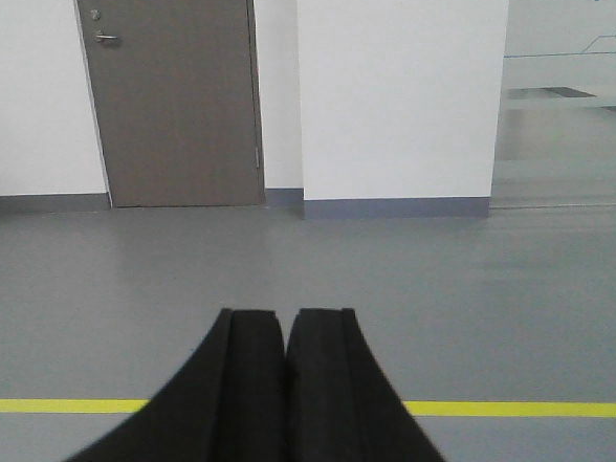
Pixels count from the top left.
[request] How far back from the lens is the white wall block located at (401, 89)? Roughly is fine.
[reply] I'd estimate 250 centimeters.
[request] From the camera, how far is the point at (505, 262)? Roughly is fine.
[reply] 220 centimeters.
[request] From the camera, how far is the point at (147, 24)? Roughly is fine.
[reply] Roughly 264 centimeters.
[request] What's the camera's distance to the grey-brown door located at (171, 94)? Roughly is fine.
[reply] The grey-brown door located at (171, 94) sits about 277 centimeters away.
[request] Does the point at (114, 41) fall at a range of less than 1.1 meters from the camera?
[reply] no
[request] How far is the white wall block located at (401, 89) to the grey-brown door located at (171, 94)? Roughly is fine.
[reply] Approximately 122 centimeters.
